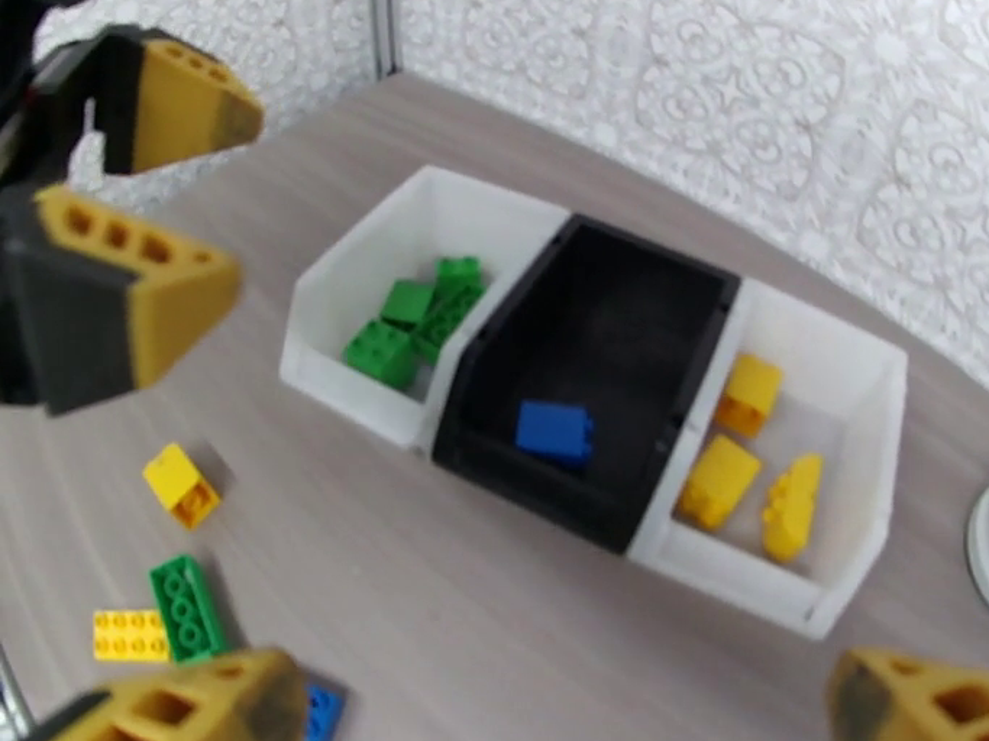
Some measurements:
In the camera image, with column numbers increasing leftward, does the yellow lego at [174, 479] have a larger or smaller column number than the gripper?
Larger.
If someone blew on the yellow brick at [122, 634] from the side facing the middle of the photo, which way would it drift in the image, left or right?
Left.
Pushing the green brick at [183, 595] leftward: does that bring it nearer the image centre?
No.
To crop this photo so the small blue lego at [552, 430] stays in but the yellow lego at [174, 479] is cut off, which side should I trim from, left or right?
Left.
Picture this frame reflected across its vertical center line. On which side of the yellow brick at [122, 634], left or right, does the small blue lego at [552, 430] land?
Left.
